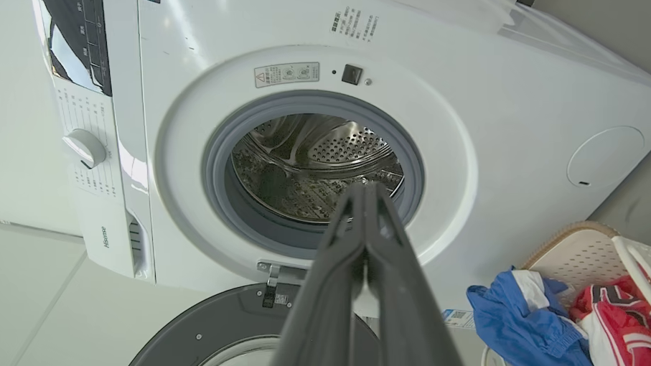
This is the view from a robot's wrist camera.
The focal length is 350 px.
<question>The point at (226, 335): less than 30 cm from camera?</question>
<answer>No</answer>
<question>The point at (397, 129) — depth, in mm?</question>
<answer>492 mm</answer>
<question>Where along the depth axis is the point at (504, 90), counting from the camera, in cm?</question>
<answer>42.5 cm</answer>
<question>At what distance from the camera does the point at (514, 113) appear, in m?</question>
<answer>0.445 m</answer>
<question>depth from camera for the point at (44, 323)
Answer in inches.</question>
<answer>39.1 in</answer>
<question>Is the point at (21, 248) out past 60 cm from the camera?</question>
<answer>Yes</answer>
